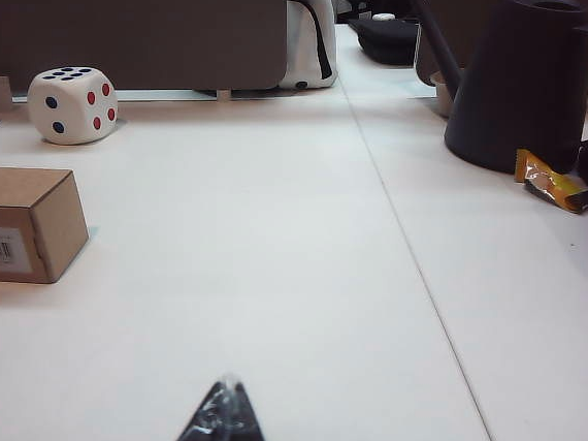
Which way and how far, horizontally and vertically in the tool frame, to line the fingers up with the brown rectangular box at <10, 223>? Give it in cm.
left 18.2 centimeters, down 10.8 centimeters
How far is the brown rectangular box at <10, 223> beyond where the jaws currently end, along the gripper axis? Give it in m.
0.213 meters
